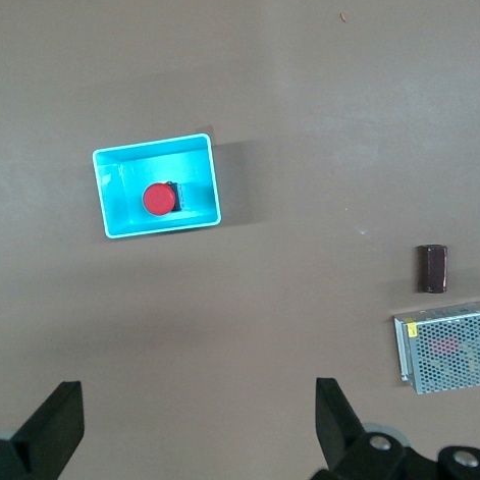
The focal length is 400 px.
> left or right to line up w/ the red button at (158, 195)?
Left
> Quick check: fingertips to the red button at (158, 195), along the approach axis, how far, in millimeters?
About 312 mm
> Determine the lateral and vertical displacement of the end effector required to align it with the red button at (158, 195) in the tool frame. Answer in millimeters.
71 mm to the left, then 88 mm up
